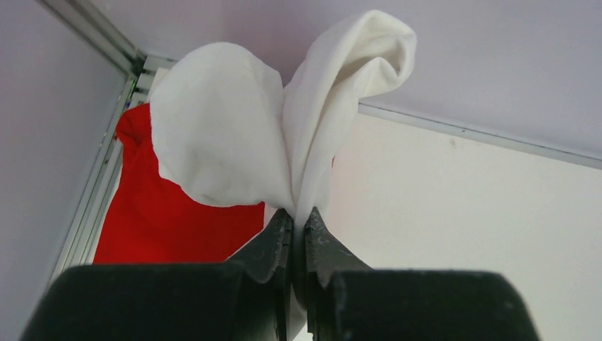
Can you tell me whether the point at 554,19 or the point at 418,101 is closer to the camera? point at 554,19
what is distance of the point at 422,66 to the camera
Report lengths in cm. 30.1
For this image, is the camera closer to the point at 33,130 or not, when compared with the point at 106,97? Yes.
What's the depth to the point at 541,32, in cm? 22.3
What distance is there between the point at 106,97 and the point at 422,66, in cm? 41.7
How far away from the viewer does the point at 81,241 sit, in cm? 41.1
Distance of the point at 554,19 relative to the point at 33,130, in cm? 49.8
